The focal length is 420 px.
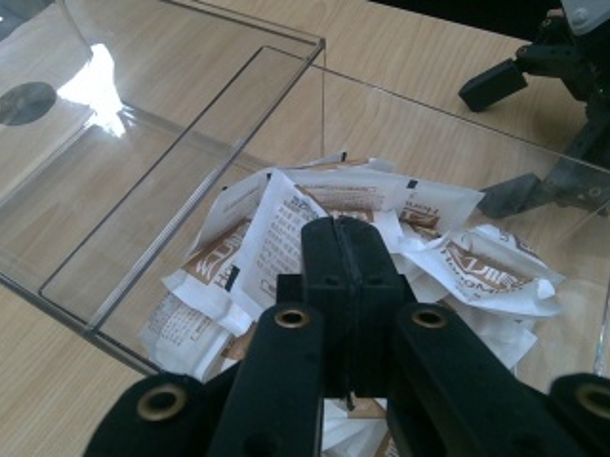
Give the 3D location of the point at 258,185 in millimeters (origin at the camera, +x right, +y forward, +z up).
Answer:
(-23, 202, 21)

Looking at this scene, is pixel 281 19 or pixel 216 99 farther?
pixel 281 19

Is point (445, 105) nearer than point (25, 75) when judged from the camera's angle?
Yes

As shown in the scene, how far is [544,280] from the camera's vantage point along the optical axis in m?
0.171

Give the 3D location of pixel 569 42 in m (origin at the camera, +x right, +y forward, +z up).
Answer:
(0.163, 0.259, 0.115)

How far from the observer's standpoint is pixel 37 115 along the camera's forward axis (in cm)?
32.0

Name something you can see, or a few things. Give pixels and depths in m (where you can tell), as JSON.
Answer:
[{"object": "clear box", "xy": [174, 204]}, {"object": "sachets", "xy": [424, 244], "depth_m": 0.177}]

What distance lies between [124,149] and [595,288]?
29.1 centimetres

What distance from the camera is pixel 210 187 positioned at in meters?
0.147

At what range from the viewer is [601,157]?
0.730 ft

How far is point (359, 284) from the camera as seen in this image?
8.2 cm

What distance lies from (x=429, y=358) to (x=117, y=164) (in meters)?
0.285

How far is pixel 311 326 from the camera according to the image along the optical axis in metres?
0.070

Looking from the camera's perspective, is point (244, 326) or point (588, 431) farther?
point (244, 326)

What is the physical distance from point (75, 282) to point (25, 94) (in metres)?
0.190

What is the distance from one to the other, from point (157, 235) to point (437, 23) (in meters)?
0.306

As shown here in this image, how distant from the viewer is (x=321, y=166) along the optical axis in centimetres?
19.8

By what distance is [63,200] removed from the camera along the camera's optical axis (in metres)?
0.277
